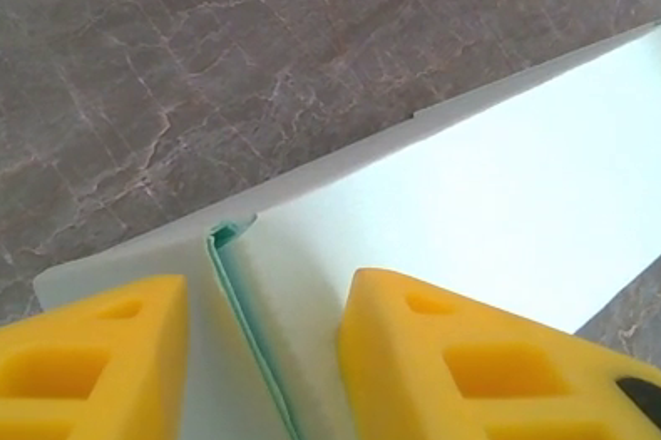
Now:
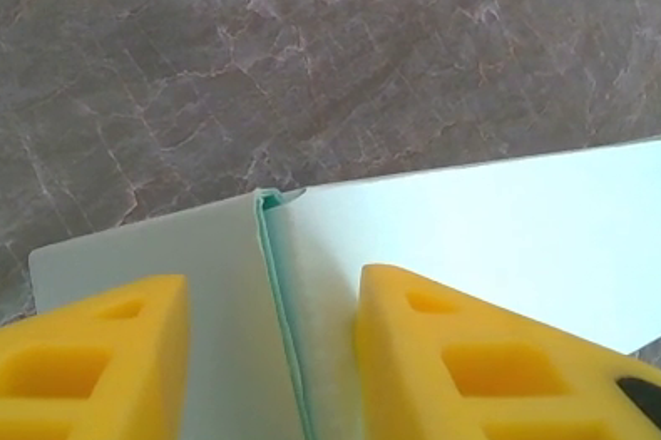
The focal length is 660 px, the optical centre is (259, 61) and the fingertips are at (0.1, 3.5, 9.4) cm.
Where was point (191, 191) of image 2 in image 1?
[220, 112]
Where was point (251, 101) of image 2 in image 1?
[271, 27]
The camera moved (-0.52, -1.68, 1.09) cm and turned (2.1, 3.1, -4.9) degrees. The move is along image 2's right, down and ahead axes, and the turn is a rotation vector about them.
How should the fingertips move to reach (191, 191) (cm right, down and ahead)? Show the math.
In image 1: (220, 112)
Lens distortion: small
With the camera's turn undone = (220, 112) rotated by (-2.1, -3.1, 4.9) degrees = (179, 132)
Disparity in y = 132 − 191 = -59 px
Pixels from centre = 132 − 61 = 71 px
Depth = (focal length × move down − pixels from centre × move ahead) / disparity = (660 × (-1.68) − 71 × 1.09) / (-59) = (-1108.8 − 77.39) / (-59) = -1186.19 / (-59) = 20.1 cm
Right of the camera = (x − centre x) × depth / focal length = (191 − 259) × 20.1 / 660 = -2.1 cm
Down from the camera = (y − centre y) × depth / focal length = (191 − 61) × 20.1 / 660 = 4.0 cm
Offset = (right, down, depth) − fingertips = (-2.1, 4.0, 20.1) − (0.1, 3.5, 9.4) = (-2.2, 0.5, 10.7) cm
Would the fingertips close on that exact spot? no
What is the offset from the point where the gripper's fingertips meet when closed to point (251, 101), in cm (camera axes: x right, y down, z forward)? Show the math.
In image 1: (271, 27)
Lens distortion: small
With the camera's turn undone = (271, 27) rotated by (-2.1, -3.1, 4.9) degrees = (237, 51)
Disparity in y = 51 − 101 = -50 px
Pixels from centre = 51 − 61 = -10 px
Depth = (focal length × move down − pixels from centre × move ahead) / disparity = (660 × (-1.68) − (-10) × 1.09) / (-50) = (-1108.8 − (-10.9)) / (-50) = -1097.9 / (-50) = 22.0 cm
Right of the camera = (x − centre x) × depth / focal length = (251 − 259) × 22.0 / 660 = -0.3 cm
Down from the camera = (y − centre y) × depth / focal length = (101 − 61) × 22.0 / 660 = 1.3 cm
Offset = (right, down, depth) − fingertips = (-0.3, 1.3, 22.0) − (0.1, 3.5, 9.4) = (-0.4, -2.2, 12.6) cm
Would the fingertips close on that exact spot? no
